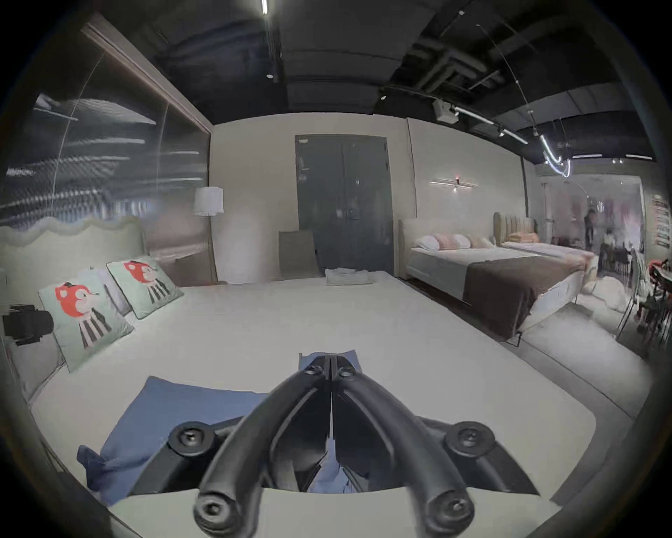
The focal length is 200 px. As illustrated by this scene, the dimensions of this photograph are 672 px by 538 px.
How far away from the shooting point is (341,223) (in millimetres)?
2902

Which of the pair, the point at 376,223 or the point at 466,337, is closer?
the point at 466,337

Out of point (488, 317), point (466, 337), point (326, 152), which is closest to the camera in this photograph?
point (466, 337)

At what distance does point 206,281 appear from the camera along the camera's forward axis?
93.76 inches

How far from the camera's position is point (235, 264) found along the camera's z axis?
273.6 centimetres

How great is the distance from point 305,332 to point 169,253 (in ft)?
6.42

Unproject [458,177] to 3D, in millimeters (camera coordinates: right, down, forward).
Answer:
(2253, -1701, 2968)

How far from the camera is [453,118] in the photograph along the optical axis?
2604mm

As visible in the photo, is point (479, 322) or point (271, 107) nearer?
point (479, 322)

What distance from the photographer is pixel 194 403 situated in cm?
30.3

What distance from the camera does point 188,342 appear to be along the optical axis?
54.8 centimetres

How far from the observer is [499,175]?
3060 mm

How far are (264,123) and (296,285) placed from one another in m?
2.79

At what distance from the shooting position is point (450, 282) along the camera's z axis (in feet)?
6.14

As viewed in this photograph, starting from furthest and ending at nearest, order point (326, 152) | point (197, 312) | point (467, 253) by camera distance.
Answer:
point (326, 152)
point (467, 253)
point (197, 312)

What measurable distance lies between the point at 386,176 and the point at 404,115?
1288mm

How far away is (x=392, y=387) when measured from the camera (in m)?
0.38

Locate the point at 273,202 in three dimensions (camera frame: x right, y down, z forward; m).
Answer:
(-0.909, -0.982, 2.688)

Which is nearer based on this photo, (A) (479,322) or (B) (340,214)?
(A) (479,322)

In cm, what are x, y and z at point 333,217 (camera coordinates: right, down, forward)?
(-3.3, -77.9, 287.0)

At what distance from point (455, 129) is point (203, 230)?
4732 mm

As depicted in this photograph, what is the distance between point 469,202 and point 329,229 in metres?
2.71

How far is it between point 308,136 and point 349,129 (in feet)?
2.10
